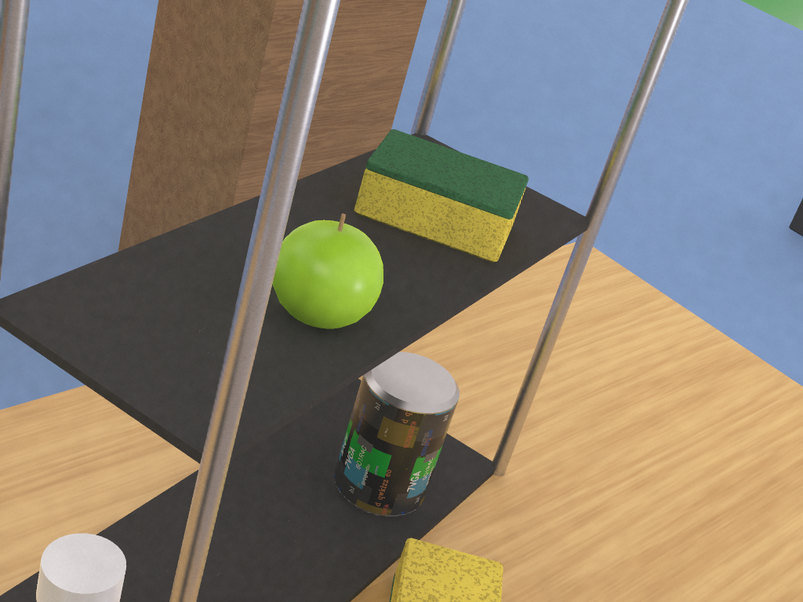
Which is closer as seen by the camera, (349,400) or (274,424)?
(274,424)

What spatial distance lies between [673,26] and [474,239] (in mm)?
201

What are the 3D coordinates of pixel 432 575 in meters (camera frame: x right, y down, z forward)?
(0.022, 0.192, 0.870)

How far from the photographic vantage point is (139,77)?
3.019 meters

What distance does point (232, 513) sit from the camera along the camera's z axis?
3.022 feet

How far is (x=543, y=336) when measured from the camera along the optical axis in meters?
0.981

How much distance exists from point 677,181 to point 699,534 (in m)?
2.395

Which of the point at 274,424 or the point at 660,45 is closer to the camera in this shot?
the point at 274,424

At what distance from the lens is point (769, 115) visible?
402.0 centimetres

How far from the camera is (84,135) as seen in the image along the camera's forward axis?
2689 millimetres

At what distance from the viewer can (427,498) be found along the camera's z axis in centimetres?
99.4

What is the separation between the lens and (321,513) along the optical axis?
0.947 metres

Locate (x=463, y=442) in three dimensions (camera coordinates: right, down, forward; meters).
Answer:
(0.053, 0.123, 1.079)

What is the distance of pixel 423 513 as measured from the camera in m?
0.977

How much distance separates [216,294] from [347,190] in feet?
0.607

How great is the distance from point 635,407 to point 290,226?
1.690 feet

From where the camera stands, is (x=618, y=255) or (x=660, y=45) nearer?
(x=660, y=45)
